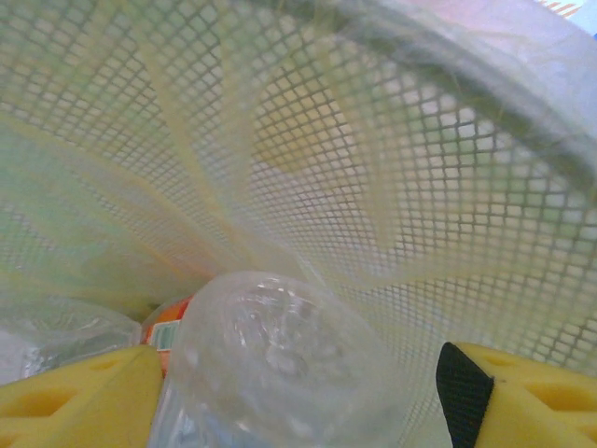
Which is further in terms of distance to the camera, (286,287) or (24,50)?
(286,287)

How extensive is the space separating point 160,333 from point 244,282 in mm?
62

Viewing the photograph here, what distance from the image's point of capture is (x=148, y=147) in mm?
107

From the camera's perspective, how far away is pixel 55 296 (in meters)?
0.177

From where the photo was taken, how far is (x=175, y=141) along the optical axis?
10.5 cm

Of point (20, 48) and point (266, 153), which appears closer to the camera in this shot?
point (20, 48)

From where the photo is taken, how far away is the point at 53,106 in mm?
88

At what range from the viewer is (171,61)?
0.081 m

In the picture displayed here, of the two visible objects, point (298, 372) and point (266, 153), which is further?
point (298, 372)

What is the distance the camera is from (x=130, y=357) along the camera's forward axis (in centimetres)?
8.1

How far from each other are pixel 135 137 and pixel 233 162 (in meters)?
0.028

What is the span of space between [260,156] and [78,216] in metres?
0.078

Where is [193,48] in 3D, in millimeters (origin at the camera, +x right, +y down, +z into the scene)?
(-22, -38, 79)

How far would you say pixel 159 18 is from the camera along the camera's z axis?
0.237 ft

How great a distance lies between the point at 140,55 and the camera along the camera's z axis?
80mm

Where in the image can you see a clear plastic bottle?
[279, 364]

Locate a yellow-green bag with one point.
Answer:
(373, 167)

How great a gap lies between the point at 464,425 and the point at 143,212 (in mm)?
127

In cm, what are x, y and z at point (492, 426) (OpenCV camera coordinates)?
(3.8, 3.8, 6.9)
